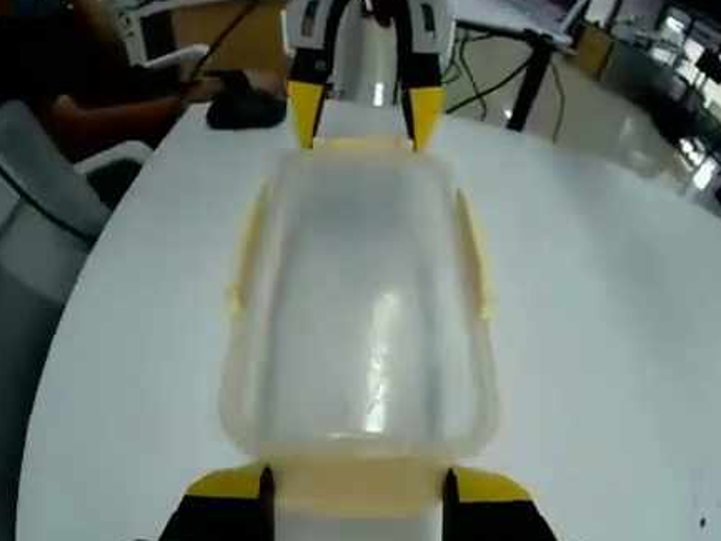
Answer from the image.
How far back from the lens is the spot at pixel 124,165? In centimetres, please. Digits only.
45

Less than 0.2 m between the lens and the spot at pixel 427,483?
yes

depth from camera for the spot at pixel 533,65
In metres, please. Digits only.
0.52

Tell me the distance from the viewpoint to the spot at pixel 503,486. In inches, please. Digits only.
3

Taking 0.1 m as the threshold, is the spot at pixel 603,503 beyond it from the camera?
yes

